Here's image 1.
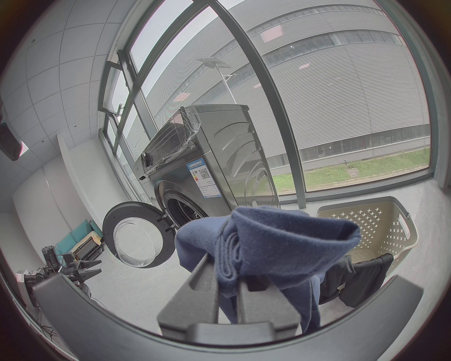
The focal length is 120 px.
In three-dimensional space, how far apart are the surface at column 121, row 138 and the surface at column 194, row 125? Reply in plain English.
My estimate is 3.148m.
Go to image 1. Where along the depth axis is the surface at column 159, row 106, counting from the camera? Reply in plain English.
It's roughly 1.288m from the lens.
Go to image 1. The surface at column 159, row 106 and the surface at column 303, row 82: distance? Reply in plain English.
About 1.558m, straight-line.
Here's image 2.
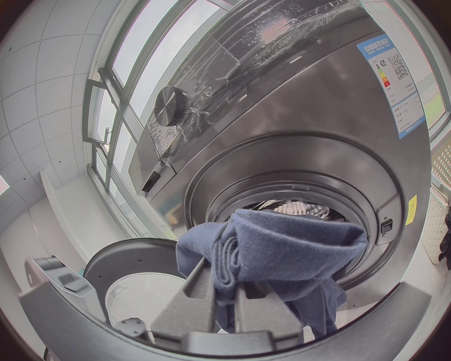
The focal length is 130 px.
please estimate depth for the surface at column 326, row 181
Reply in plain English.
Close to 0.136m.
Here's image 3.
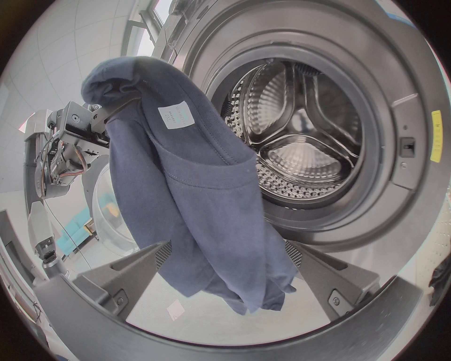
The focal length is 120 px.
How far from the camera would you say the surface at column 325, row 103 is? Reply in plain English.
It's roughly 0.254m from the lens.
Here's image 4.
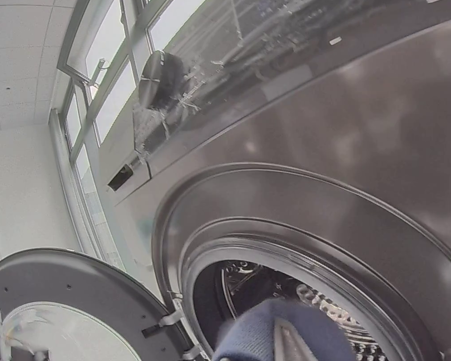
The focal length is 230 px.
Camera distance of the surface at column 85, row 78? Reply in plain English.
2.492m, roughly.
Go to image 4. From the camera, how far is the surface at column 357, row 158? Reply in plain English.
I'd say 0.116m.
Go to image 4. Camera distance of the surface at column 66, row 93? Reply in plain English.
About 3.061m from the camera.
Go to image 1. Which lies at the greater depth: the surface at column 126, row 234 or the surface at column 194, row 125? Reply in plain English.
The surface at column 126, row 234 is more distant.
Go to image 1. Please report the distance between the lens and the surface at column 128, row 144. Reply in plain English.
Looks like 2.174m.
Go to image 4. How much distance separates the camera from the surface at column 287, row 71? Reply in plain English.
Looks like 0.132m.
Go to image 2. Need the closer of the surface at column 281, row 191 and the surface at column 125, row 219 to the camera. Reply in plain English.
The surface at column 281, row 191.
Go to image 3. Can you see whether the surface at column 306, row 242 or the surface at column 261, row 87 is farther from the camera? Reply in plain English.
Probably the surface at column 261, row 87.
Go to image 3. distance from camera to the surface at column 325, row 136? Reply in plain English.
Estimated at 0.305m.
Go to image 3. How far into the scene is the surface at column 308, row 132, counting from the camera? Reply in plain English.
About 0.344m.
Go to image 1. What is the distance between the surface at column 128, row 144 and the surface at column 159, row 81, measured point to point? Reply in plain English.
Somewhere around 1.752m.
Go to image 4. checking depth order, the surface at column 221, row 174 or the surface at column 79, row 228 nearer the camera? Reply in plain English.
It looks like the surface at column 221, row 174 is nearer.
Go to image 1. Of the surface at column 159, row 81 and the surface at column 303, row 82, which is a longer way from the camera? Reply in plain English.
The surface at column 159, row 81 sits farther back.
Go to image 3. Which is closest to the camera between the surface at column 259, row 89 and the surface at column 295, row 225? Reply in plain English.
The surface at column 295, row 225 is in front.
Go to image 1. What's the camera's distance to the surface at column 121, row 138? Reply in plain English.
That's 2.197m.
